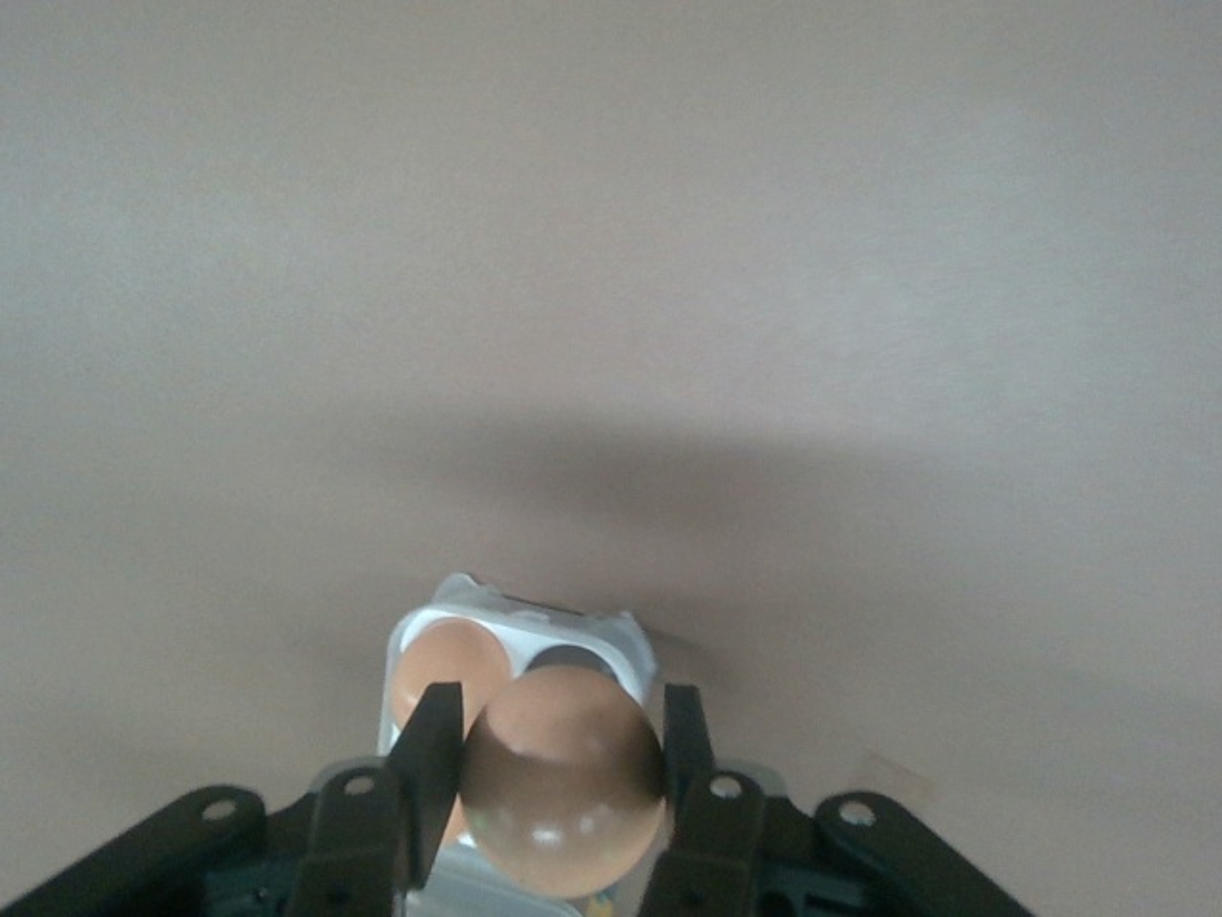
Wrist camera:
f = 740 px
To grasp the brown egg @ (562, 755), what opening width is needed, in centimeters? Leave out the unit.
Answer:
4.1
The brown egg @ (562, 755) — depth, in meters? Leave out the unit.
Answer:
0.140
